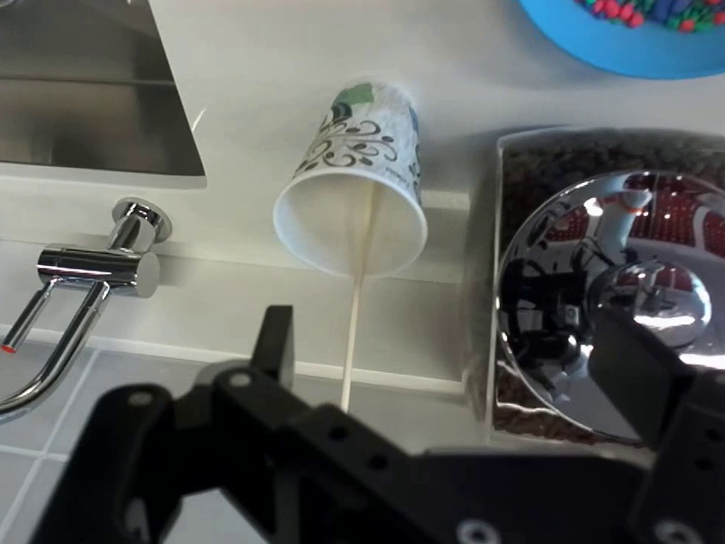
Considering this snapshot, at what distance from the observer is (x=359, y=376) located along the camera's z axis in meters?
0.464

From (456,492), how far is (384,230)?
10.84 inches

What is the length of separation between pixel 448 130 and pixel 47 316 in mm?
387

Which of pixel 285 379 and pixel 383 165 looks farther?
pixel 383 165

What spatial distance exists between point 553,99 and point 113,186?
14.30 inches

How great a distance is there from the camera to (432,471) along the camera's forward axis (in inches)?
3.34

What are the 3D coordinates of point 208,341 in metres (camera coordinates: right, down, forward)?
(-0.135, 0.062, 0.481)

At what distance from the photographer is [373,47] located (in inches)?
13.71

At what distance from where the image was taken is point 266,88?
1.250ft

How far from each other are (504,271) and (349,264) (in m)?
0.105

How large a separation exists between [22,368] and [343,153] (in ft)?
1.234

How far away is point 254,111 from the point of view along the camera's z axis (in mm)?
398

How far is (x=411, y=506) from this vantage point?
7.4 centimetres

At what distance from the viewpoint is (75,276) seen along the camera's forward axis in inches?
17.70

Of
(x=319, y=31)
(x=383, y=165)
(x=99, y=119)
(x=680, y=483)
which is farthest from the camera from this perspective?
(x=99, y=119)

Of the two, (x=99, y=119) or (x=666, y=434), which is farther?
(x=99, y=119)

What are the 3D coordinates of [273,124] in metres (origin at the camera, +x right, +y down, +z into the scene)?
(-0.065, -0.108, 0.403)

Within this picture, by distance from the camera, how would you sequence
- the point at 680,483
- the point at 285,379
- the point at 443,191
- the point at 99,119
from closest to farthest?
the point at 680,483 < the point at 285,379 < the point at 443,191 < the point at 99,119

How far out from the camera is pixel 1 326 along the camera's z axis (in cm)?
49.7

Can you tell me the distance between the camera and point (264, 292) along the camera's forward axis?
1.687 feet

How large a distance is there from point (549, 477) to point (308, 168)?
0.234 m

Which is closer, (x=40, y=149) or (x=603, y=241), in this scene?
(x=603, y=241)

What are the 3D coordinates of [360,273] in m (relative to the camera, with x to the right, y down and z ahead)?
(-0.001, 0.001, 0.342)
